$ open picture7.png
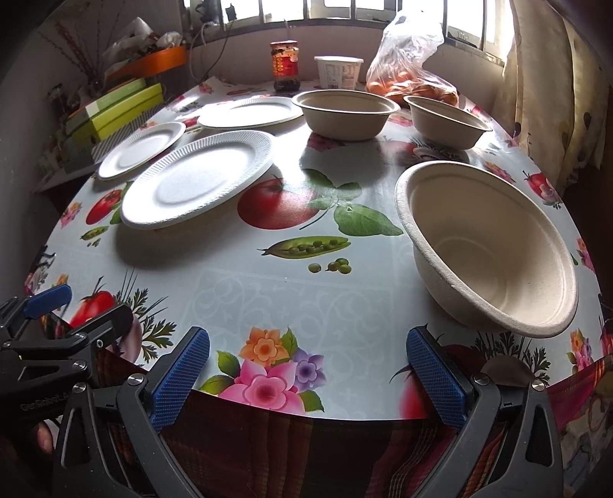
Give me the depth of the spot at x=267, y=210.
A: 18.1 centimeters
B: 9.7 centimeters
A
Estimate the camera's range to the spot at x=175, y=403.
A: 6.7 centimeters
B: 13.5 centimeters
A
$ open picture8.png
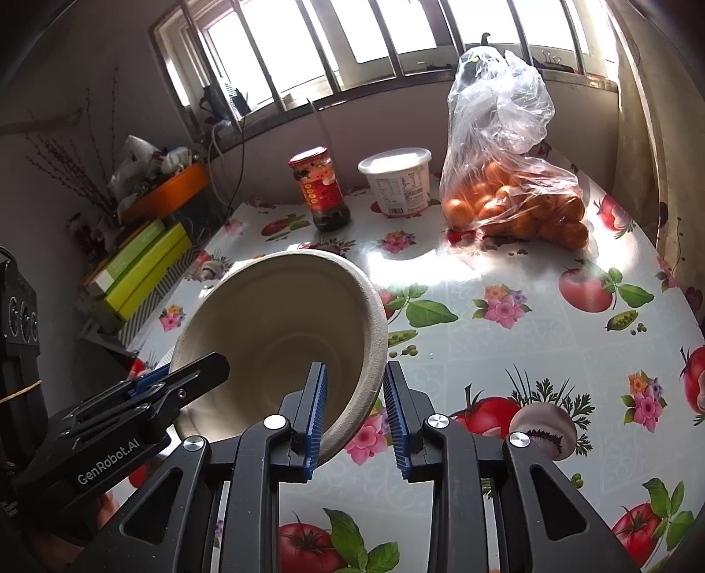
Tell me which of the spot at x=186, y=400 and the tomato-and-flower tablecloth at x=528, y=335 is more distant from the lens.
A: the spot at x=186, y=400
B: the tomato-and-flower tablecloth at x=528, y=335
B
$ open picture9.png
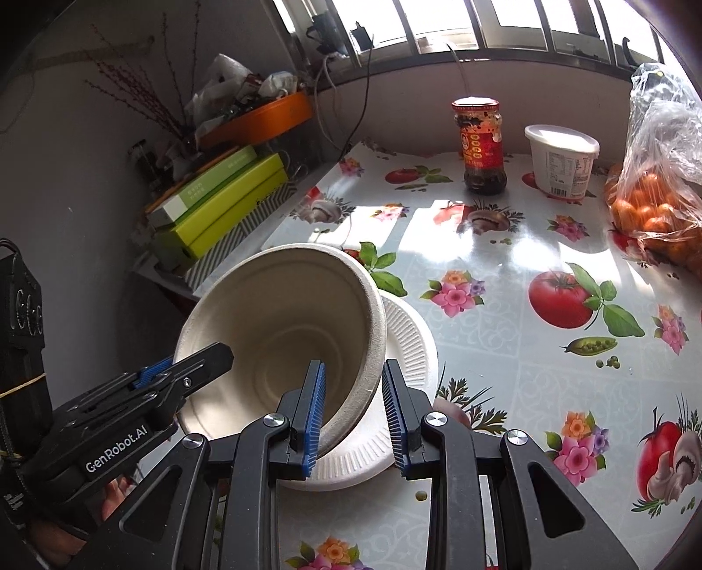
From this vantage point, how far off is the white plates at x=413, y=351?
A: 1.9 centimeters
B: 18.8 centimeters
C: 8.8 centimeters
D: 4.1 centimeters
B
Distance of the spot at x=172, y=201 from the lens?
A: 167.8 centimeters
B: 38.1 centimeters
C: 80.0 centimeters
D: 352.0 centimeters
B
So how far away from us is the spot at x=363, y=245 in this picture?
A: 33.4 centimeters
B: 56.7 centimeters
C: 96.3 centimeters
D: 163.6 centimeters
A
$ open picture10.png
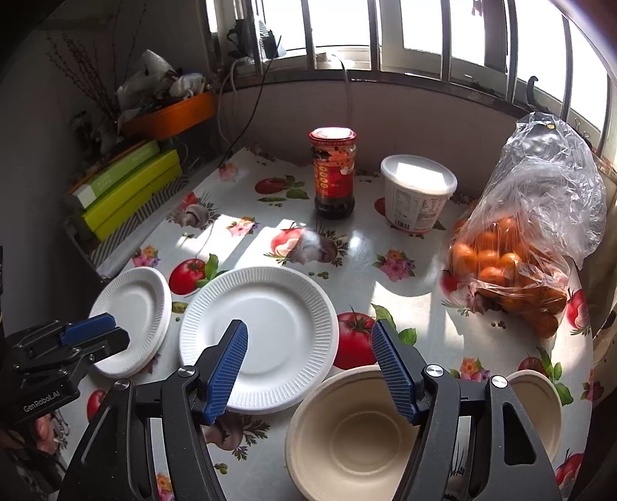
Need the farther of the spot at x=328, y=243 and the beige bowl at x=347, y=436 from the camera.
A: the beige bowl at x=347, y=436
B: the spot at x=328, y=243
B
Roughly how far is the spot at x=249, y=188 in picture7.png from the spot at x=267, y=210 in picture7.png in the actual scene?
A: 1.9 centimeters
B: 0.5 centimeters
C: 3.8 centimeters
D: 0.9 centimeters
C
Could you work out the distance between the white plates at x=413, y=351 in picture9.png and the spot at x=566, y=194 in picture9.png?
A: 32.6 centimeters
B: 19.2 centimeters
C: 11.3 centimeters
A
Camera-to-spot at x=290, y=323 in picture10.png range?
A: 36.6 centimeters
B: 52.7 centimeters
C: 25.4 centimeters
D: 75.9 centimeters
C
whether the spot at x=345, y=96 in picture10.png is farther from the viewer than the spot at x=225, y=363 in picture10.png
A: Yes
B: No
A
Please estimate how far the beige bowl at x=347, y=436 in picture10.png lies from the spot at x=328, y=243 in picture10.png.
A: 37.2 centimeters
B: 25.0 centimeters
B
